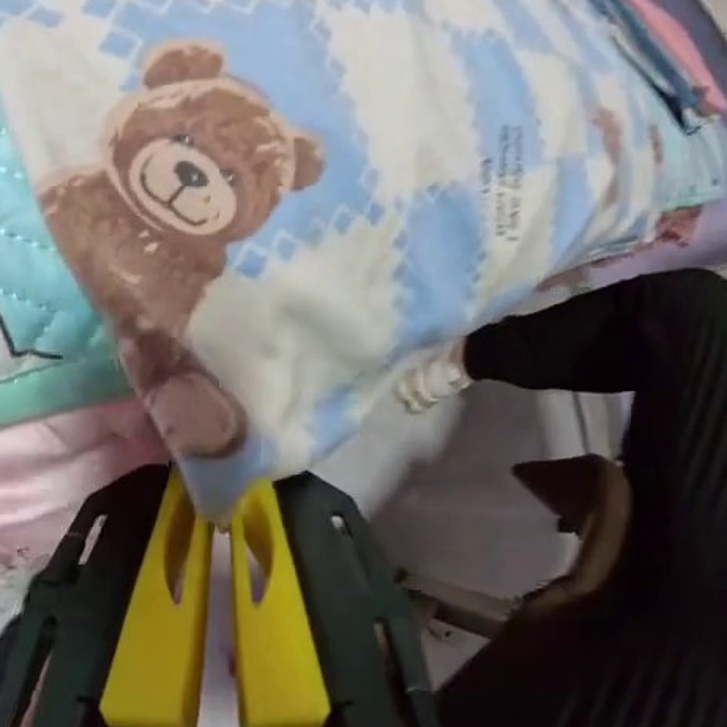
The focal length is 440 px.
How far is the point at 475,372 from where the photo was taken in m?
0.912

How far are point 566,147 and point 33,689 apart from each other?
0.346 meters

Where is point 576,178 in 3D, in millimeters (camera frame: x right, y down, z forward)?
(149, -125, 284)

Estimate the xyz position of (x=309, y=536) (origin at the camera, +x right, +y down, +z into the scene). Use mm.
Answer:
(-10, 37, 89)

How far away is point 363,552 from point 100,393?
3.79 inches

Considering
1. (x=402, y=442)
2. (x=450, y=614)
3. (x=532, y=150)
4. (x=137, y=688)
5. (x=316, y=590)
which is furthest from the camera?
(x=402, y=442)

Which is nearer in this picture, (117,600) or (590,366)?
(117,600)

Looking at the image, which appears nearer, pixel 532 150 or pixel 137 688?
pixel 137 688

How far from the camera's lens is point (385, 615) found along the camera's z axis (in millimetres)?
75

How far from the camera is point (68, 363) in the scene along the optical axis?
0.350 feet

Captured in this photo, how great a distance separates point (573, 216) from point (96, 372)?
305mm

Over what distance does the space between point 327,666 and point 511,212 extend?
231mm

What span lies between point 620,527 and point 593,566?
2.27 inches

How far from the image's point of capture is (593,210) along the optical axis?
317 mm

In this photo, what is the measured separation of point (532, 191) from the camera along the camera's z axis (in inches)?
9.63

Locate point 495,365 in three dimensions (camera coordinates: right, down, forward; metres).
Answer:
(0.254, -0.003, 0.858)

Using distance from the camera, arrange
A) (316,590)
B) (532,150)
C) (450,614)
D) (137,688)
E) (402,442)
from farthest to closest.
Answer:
(402,442) > (450,614) > (532,150) > (316,590) > (137,688)

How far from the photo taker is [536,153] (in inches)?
9.42

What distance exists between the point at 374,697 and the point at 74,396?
0.384 ft

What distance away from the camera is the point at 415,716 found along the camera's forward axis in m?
0.058

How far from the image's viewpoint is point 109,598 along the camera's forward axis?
6.2 centimetres

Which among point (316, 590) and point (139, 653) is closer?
point (139, 653)

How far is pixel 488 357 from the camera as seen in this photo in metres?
0.870
